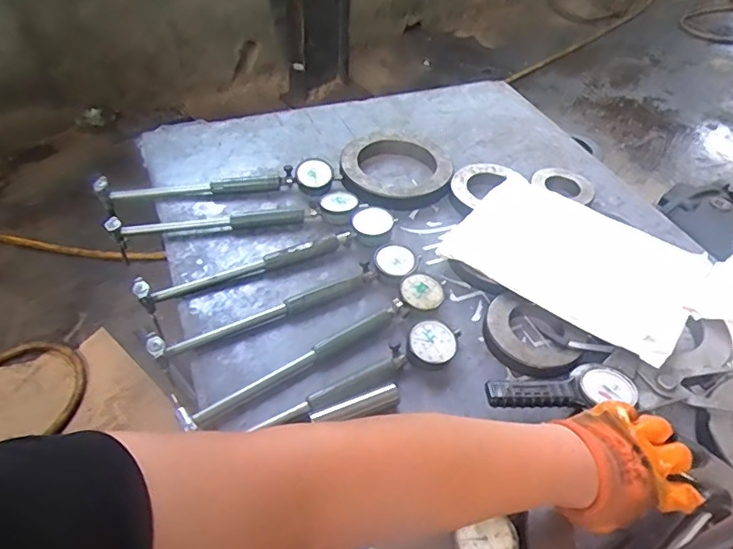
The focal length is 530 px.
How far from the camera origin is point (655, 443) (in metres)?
0.47

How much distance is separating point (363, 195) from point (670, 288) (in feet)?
1.37

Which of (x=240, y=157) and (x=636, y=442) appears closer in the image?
(x=636, y=442)

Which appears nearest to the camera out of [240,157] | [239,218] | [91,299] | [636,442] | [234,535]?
[234,535]

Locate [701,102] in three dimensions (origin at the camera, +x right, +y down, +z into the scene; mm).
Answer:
(1273, -653, 2033)

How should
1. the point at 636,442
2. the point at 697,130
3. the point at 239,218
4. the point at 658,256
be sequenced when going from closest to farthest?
the point at 636,442
the point at 658,256
the point at 239,218
the point at 697,130

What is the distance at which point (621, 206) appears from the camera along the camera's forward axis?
829mm

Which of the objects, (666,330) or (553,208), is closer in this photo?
(666,330)

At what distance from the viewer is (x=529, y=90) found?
2.02 meters

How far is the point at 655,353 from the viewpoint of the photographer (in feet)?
1.91

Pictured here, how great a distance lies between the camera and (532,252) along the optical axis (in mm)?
699

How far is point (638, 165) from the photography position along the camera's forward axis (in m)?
1.74

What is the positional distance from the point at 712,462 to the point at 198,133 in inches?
31.38

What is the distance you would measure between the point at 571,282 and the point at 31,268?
136.4 cm

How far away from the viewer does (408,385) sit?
584 mm

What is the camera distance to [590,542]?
0.47 metres

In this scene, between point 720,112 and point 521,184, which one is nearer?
point 521,184

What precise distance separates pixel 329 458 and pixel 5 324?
1416 mm

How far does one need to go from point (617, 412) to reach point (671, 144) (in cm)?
166.6

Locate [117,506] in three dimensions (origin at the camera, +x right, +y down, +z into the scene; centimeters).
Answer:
(-12.4, 11.5, 26.5)

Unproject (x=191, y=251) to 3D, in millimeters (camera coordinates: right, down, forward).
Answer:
(-236, -31, 722)

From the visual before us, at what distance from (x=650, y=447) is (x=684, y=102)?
202.5 centimetres

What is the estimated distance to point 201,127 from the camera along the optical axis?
86.1 cm
